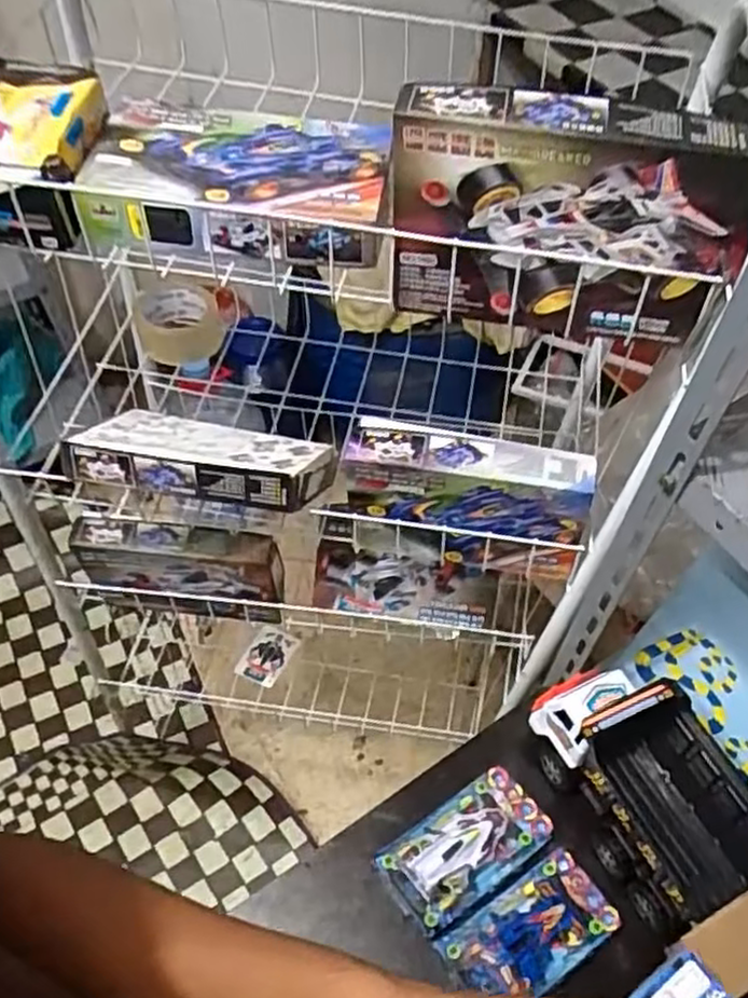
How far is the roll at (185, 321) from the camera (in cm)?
98.3
